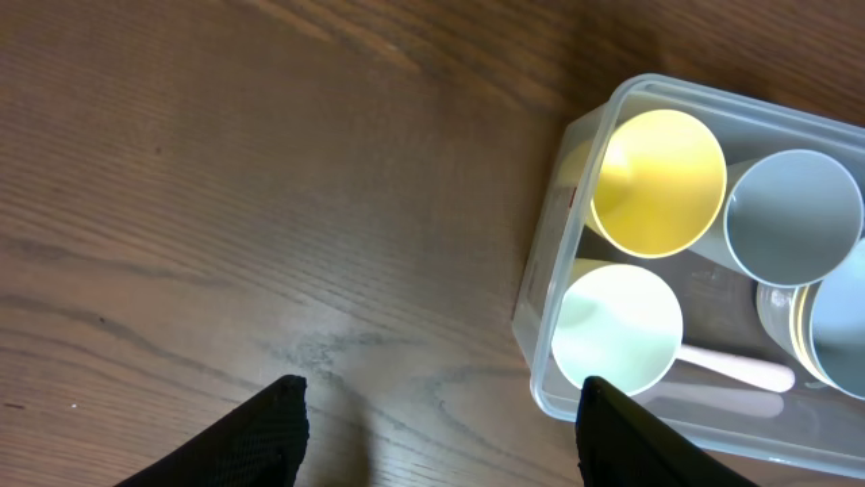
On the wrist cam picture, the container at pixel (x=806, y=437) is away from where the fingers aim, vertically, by 175mm down.
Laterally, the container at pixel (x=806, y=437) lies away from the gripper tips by 250mm right.
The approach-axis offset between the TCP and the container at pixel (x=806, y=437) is 136mm.
